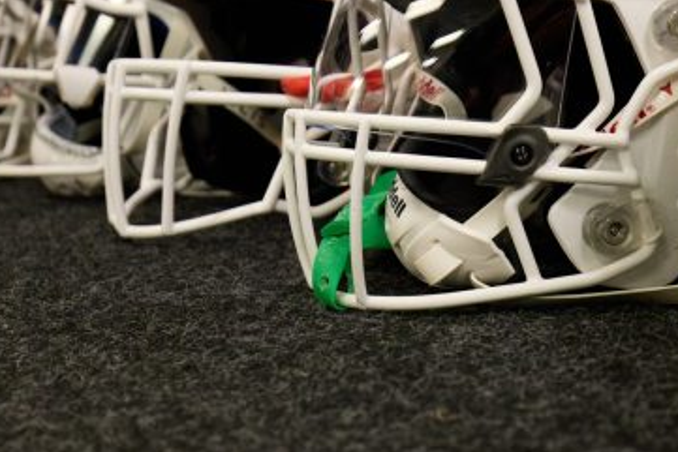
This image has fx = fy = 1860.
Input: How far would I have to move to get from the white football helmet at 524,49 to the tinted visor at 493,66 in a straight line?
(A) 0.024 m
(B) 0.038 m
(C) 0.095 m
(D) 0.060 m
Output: D
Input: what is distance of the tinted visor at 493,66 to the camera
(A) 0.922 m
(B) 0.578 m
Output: A
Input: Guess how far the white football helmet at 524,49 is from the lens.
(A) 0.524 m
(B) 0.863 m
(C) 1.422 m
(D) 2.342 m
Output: B
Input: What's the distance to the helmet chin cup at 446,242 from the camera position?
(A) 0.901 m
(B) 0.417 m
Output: A
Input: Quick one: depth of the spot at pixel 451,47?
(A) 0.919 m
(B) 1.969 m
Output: A
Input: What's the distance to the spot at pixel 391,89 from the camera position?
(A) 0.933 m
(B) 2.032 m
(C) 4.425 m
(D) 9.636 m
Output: A
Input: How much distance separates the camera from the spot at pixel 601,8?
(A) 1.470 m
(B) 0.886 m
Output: B
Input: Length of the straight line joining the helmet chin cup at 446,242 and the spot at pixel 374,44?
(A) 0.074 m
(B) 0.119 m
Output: B
